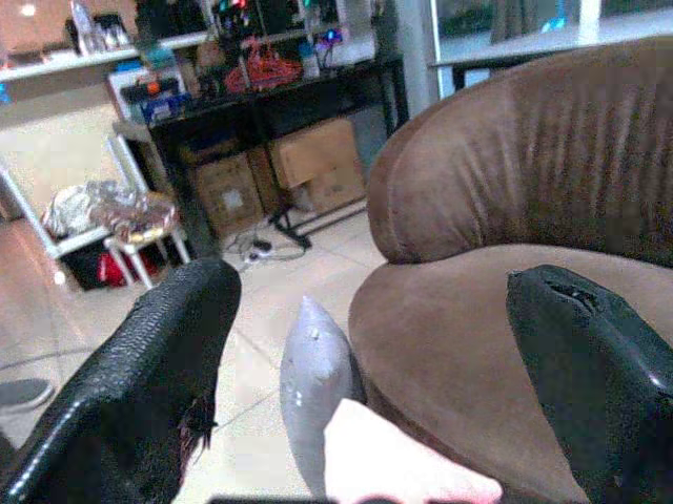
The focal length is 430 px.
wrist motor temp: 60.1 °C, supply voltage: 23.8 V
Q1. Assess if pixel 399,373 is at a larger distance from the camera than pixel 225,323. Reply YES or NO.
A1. YES

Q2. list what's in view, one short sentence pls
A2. A brown sofa, a grey pointed object, a pale piece of material, cardboard boxes, a dark desk with clutter, a small stool and a tiled floor are in view.

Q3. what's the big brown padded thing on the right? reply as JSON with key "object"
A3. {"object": "sofa"}

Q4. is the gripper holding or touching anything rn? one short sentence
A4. The gripper doesn't appear to be holding anything; its black fingers are open.

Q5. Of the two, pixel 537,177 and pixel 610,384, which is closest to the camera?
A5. pixel 610,384

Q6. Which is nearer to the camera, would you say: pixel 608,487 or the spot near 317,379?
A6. pixel 608,487

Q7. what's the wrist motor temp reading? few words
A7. 60.1 °C

